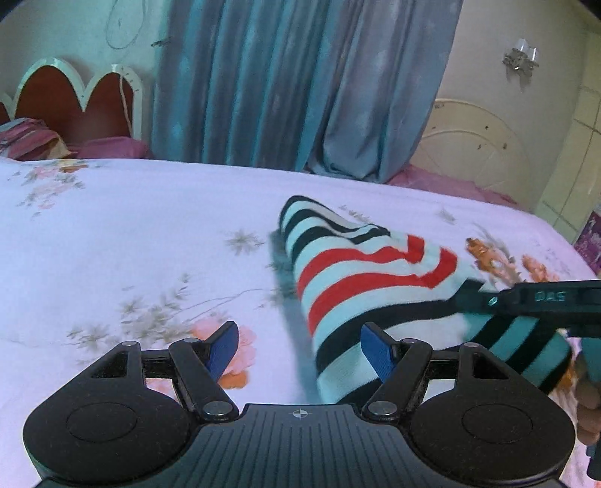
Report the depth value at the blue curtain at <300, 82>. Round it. Its depth is about 124 centimeters.
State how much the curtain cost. Can't tell from the photo.
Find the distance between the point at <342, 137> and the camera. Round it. I'd estimate 137 centimeters.
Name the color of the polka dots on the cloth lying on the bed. It has stripes, not polka dots.
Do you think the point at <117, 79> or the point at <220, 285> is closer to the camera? The point at <220, 285> is closer to the camera.
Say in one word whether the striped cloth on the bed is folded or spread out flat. Folded
